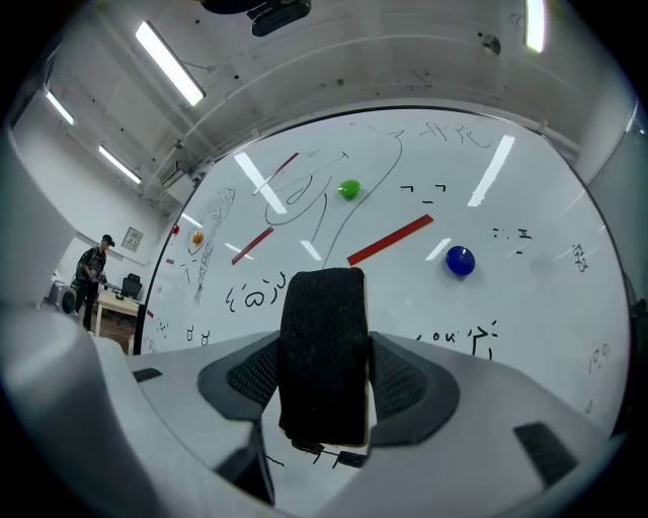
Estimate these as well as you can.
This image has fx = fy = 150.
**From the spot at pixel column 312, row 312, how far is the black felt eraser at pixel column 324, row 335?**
1.7 cm

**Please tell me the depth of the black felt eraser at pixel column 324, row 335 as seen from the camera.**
9.3 cm

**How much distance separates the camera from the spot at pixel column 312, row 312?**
10.1 cm

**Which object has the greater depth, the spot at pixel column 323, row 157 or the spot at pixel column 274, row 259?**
the spot at pixel column 323, row 157

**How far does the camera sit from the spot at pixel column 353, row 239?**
16.4 cm

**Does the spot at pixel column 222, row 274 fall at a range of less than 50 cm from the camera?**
yes

